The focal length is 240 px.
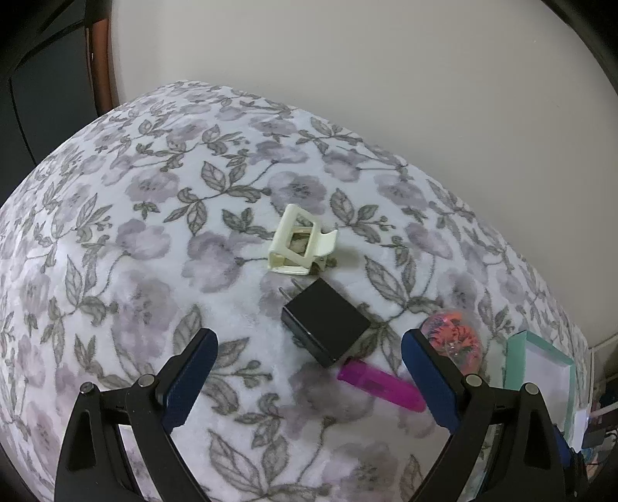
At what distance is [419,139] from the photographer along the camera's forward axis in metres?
0.307

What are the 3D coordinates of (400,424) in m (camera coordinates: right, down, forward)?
(0.074, 0.126, 0.147)

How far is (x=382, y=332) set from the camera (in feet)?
0.605

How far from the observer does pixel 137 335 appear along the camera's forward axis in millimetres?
142

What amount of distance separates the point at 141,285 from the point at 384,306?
8.16 inches

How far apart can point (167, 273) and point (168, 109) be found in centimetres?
35.4

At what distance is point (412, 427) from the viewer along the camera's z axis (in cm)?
14.6

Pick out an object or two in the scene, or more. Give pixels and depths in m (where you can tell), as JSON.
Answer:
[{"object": "cream plastic clip", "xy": [300, 247]}, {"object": "magenta lighter", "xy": [381, 388], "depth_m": 0.153}, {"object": "black cube-shaped plug adapter", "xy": [325, 327], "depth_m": 0.150}, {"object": "floral bedspread", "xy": [155, 239], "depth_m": 0.185}]

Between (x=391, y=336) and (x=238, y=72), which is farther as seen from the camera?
(x=238, y=72)

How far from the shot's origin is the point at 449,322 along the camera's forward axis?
0.171 m

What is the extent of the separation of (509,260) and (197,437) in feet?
1.440

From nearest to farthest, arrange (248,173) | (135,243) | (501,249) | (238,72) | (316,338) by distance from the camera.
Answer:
(316,338), (135,243), (248,173), (501,249), (238,72)

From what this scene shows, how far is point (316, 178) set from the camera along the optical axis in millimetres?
262

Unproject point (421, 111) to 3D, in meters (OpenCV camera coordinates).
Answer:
(0.173, -0.235, 0.275)

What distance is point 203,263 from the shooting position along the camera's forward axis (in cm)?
18.4

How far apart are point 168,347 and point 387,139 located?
15.87 inches

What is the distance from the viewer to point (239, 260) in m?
0.192

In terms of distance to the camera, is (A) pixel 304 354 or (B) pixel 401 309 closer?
(A) pixel 304 354
